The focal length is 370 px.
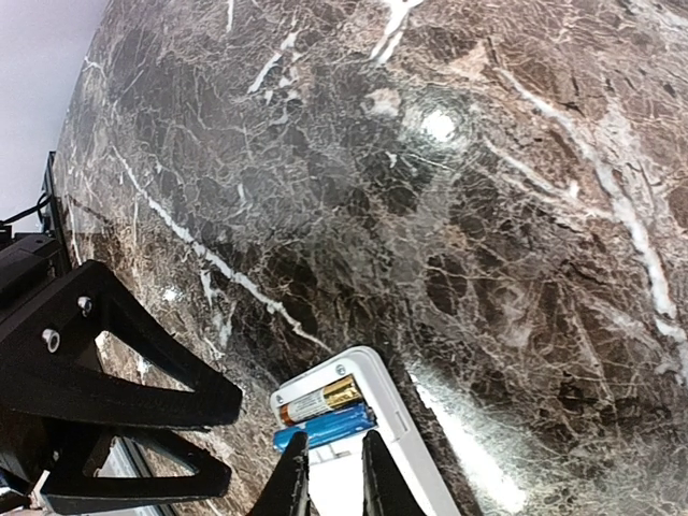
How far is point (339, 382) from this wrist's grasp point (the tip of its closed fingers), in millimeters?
36

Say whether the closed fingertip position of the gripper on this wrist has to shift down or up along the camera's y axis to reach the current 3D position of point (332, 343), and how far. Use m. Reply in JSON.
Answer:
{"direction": "up", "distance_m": 0.018}

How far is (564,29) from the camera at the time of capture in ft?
0.29

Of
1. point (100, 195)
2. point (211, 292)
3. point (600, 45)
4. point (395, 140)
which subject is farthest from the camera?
point (100, 195)

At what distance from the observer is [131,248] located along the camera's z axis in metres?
0.25

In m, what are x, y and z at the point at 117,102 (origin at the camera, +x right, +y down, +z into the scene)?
(-0.204, -0.147, 0.285)

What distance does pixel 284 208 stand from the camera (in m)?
0.16

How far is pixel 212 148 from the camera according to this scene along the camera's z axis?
0.19m

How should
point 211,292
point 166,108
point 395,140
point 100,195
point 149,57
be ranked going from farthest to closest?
point 100,195 → point 149,57 → point 166,108 → point 211,292 → point 395,140

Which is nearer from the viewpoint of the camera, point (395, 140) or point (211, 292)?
point (395, 140)

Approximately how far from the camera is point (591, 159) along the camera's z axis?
0.09 m

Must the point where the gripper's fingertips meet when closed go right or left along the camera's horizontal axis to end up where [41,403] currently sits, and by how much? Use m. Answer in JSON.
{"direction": "left", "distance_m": 0.082}

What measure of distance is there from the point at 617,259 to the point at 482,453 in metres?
0.08

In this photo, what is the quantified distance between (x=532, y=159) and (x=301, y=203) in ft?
0.30

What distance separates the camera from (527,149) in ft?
0.33

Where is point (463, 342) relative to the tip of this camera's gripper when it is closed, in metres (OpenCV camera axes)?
(0.042, -0.025, 0.020)

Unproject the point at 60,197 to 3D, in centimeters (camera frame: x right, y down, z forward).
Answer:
(-38.4, -8.7, 41.5)

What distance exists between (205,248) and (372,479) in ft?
0.51

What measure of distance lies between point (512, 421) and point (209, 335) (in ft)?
0.52

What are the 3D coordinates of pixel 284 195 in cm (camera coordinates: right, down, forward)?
(-2.2, -2.8, 15.8)

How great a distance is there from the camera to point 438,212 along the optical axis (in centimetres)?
11.8

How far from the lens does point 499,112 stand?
0.341 feet

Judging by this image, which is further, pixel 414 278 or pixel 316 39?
pixel 316 39

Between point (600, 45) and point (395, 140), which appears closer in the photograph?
point (600, 45)

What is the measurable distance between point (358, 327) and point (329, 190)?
0.05 metres

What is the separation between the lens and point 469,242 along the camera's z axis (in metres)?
0.11

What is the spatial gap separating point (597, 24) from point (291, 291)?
15.6 centimetres
